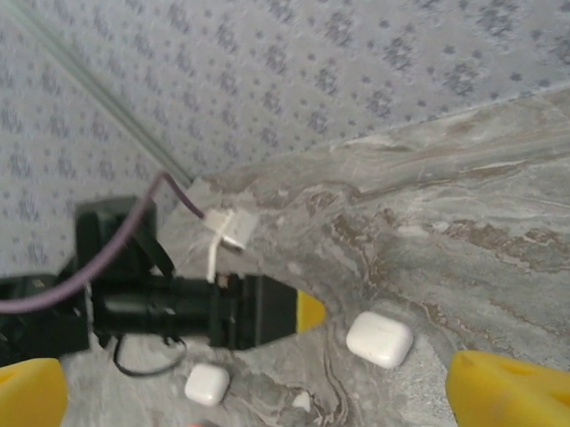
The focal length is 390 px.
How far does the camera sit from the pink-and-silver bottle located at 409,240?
There isn't a pink-and-silver bottle in this view.
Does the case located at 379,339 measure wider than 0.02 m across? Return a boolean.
true
